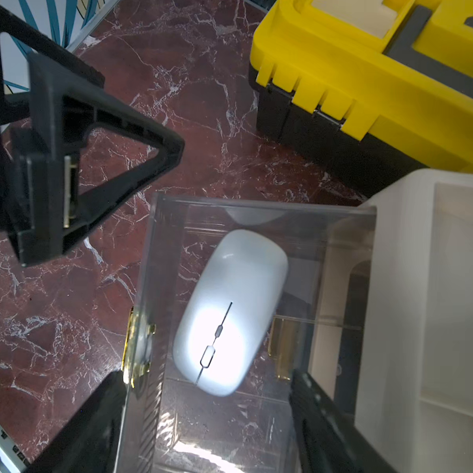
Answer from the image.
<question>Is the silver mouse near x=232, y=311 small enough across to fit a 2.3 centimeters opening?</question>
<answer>Nope</answer>
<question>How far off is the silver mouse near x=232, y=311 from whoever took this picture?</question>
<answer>The camera is 18.2 centimeters from the silver mouse near x=232, y=311.</answer>
